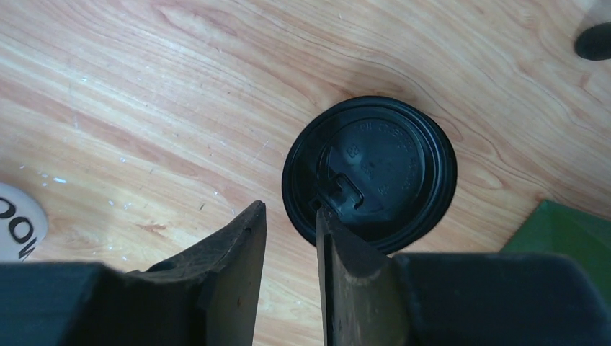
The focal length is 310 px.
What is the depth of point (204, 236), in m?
0.25
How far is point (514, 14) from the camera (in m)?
0.17
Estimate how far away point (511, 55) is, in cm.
18.5
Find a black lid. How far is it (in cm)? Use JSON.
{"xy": [369, 165], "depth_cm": 17.7}
